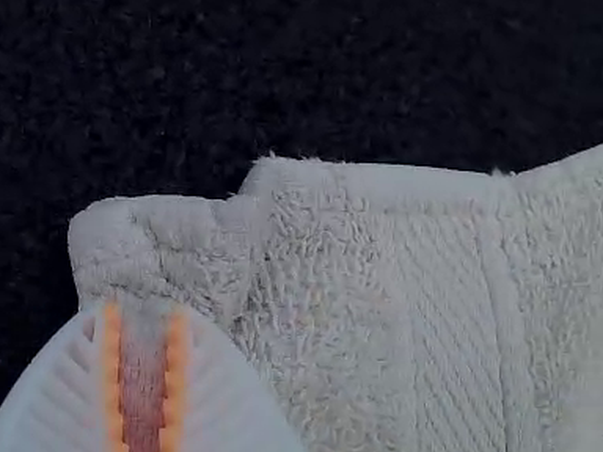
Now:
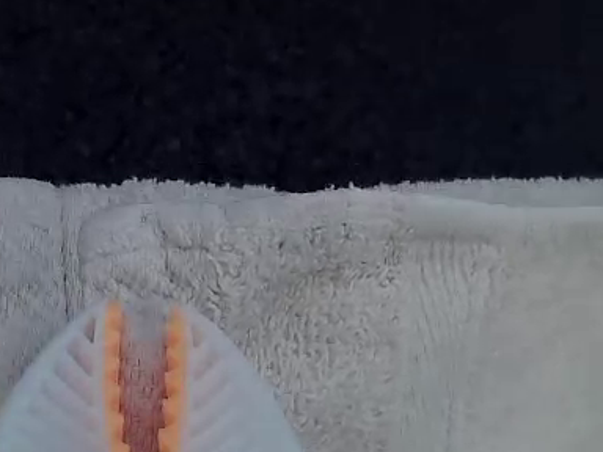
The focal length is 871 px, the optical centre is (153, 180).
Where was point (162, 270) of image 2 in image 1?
moved
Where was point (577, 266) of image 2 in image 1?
out of view
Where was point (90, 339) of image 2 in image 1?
moved
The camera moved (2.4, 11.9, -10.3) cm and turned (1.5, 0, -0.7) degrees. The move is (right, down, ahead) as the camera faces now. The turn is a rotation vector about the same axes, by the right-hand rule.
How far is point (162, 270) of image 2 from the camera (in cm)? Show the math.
Match in image 1: it moved, so can't triangulate
Estimated depth ~ 14.5 cm
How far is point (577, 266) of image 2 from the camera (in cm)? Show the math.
Match in image 1: out of view, so can't triangulate
Estimated depth ~ 17.9 cm
